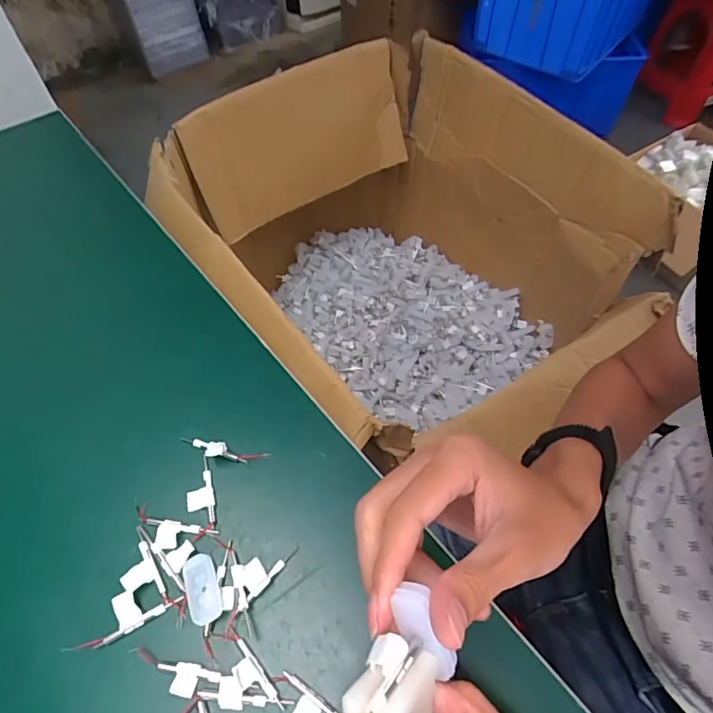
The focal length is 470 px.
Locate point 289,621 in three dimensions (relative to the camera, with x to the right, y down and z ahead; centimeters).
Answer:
(-4.4, 17.4, 30.5)

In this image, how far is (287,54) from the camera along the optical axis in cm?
159.4

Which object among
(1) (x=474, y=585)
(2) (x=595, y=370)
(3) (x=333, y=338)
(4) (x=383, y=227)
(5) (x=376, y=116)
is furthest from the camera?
(4) (x=383, y=227)

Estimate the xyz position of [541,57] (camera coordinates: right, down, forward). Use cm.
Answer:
(53.2, -85.9, 133.8)

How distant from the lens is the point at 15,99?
42.18 inches

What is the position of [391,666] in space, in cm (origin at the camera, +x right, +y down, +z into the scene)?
(1.4, 11.9, 17.8)

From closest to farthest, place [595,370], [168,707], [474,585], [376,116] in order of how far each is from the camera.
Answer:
[474,585], [168,707], [595,370], [376,116]

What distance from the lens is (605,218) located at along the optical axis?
58.2 centimetres

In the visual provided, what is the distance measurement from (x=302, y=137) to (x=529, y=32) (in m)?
0.96

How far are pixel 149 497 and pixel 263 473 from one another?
84 millimetres

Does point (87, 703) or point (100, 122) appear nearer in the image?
point (87, 703)

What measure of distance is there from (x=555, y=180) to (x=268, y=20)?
134.2cm

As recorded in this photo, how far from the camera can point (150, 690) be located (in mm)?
282

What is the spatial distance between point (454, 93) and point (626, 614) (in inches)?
27.18

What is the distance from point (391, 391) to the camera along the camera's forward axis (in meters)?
0.85

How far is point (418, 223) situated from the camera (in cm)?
89.3

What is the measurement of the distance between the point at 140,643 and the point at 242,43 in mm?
1739

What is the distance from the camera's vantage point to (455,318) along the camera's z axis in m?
0.83

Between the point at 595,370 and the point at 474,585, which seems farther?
the point at 595,370

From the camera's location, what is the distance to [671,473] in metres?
0.45

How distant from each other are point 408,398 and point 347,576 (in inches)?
20.75

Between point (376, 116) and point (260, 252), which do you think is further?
point (260, 252)

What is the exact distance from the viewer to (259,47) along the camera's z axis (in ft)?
5.00
